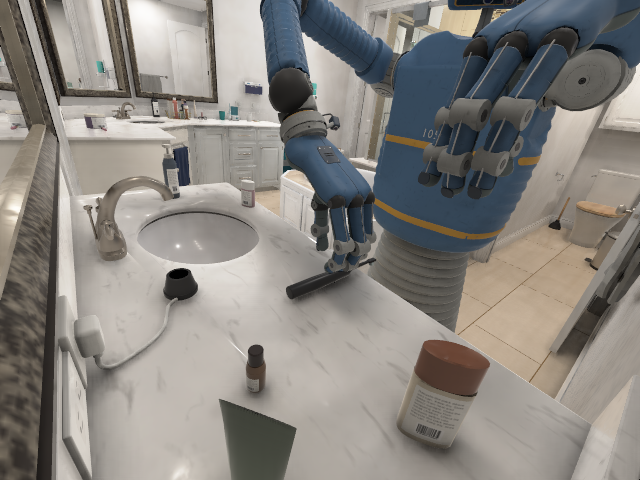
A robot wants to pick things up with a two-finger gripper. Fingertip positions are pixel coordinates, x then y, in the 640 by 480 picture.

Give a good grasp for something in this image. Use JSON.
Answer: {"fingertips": [[237, 370], [273, 367]]}

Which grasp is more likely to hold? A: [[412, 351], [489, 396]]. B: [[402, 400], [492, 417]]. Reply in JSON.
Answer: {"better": "A", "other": "misses"}

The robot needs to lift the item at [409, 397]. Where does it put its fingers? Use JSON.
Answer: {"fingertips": [[407, 361], [489, 388]]}

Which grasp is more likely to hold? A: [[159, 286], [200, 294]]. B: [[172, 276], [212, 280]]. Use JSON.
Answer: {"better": "A", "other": "slips"}

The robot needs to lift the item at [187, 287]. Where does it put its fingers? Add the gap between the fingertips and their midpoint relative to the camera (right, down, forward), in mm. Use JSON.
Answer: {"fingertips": [[162, 284], [196, 296]], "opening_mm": 80, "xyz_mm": [-264, 95, 536]}

